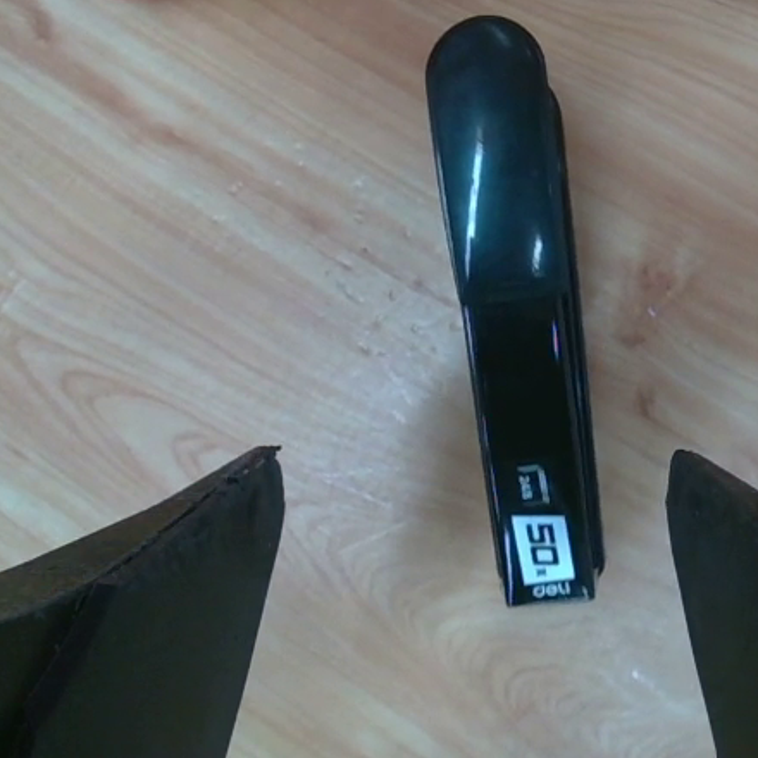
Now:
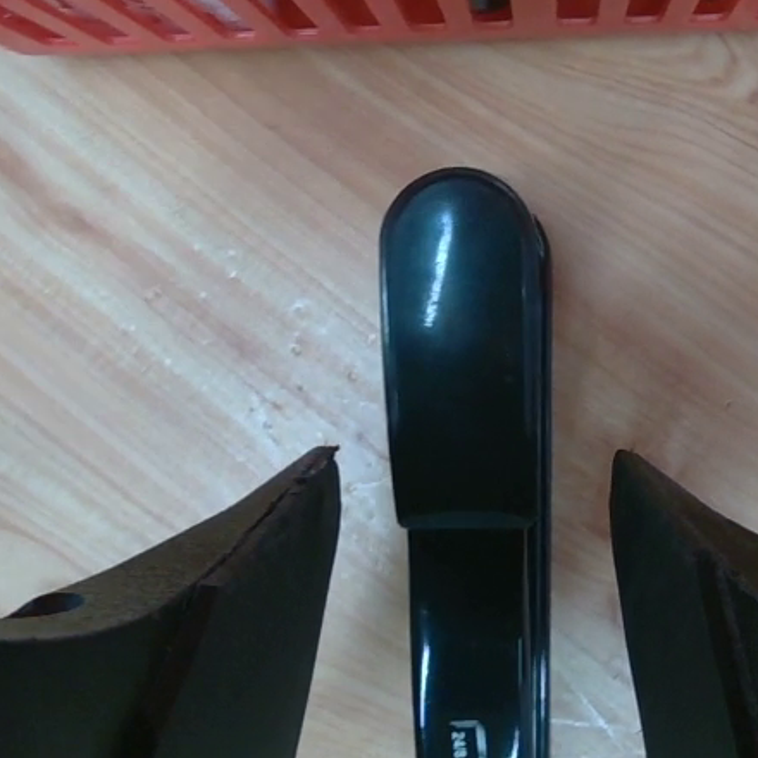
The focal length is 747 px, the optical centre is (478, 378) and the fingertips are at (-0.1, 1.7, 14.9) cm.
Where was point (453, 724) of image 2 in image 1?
[520, 469]
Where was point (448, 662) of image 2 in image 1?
[512, 420]
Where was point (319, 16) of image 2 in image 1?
out of view
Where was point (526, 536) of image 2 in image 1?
[560, 300]
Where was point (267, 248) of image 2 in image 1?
[327, 138]
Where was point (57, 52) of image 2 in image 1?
out of view
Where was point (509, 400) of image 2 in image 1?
[537, 189]
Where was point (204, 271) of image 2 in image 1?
[276, 164]
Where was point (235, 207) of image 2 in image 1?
[297, 108]
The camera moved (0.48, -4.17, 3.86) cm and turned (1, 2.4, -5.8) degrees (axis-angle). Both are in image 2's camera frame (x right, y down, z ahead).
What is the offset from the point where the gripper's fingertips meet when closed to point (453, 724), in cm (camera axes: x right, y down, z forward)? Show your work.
Match in image 1: (520, 469)
Lens distortion: small
Without the rotation = (520, 469) rotated by (-1, -2.4, 5.8) degrees = (479, 484)
Shift in y = 484 - 724 = -240 px
Pixels from centre = 484 - 378 = 106 px
Depth = (focal length × move down - pixels from centre × move ahead) / shift = (747 × (-4.17) - 106 × 3.86) / (-240) = (-3114.99 - 409.16) / (-240) = -3524.15 / (-240) = 14.7 cm
Right of the camera = (x - centre x) × depth / focal length = (453 - 478) × 14.7 / 747 = -0.5 cm
Down from the camera = (y - centre y) × depth / focal length = (724 - 378) × 14.7 / 747 = 6.8 cm
Offset = (right, down, depth) - fingertips = (-0.5, 6.8, 14.7) - (-0.1, 1.7, 14.9) = (-0.4, 5.1, -0.2) cm
Would the fingertips close on that exact spot? no
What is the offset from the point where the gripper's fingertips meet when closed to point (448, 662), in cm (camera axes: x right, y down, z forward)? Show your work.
Match in image 1: (512, 420)
Lens distortion: small
Without the rotation = (512, 420) rotated by (-1, -2.4, 5.8) degrees = (476, 435)
Shift in y = 435 - 662 = -227 px
Pixels from centre = 435 - 378 = 57 px
Depth = (focal length × move down - pixels from centre × move ahead) / shift = (747 × (-4.17) - 57 × 3.86) / (-227) = (-3114.99 - 220.02) / (-227) = -3335.01 / (-227) = 14.7 cm
Right of the camera = (x - centre x) × depth / focal length = (448 - 478) × 14.7 / 747 = -0.6 cm
Down from the camera = (y - centre y) × depth / focal length = (662 - 378) × 14.7 / 747 = 5.6 cm
Offset = (right, down, depth) - fingertips = (-0.6, 5.6, 14.7) - (-0.1, 1.7, 14.9) = (-0.5, 3.9, -0.2) cm
Would the fingertips close on that exact spot? no
